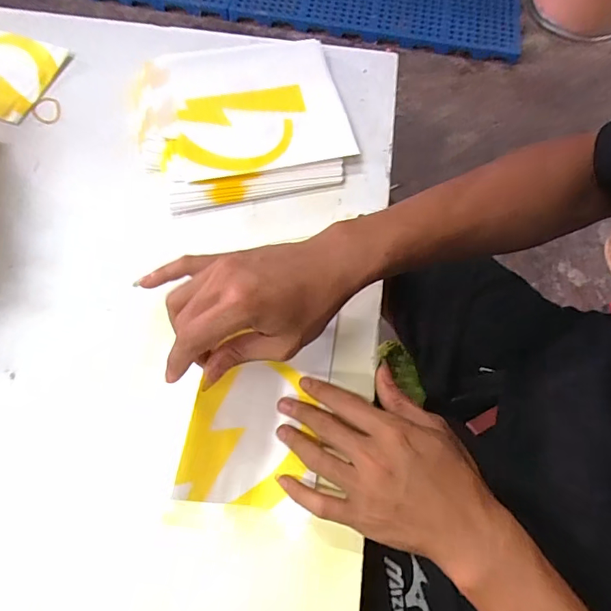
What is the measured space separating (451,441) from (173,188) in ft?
1.10

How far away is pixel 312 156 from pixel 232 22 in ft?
6.17

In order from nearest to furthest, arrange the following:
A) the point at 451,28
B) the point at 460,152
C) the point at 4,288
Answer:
1. the point at 4,288
2. the point at 460,152
3. the point at 451,28

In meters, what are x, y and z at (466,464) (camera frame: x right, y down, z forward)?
(0.110, 0.109, 0.297)

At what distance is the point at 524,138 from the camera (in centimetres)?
149.4

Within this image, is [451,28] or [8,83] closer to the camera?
[8,83]

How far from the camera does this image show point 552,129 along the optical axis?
1503 millimetres

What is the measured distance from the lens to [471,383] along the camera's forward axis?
471 mm

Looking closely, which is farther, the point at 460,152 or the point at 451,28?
the point at 451,28

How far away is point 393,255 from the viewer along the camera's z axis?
294 mm

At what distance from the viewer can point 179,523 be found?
12.29 inches

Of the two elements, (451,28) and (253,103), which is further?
(451,28)

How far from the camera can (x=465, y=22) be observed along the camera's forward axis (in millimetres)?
1623

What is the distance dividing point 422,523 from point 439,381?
9.15 inches

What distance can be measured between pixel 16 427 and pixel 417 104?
156.4 cm

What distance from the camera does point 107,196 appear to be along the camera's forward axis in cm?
43.4

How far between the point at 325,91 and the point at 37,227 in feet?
1.10

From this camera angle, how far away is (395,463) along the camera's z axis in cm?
28.6

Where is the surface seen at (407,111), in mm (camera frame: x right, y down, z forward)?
(359, -680, 1525)

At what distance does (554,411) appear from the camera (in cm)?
40.3

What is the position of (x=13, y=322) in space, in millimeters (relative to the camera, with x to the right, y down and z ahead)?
(-256, 15, 381)

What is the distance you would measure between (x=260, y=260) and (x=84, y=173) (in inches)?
11.27

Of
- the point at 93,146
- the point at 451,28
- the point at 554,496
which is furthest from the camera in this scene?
the point at 451,28
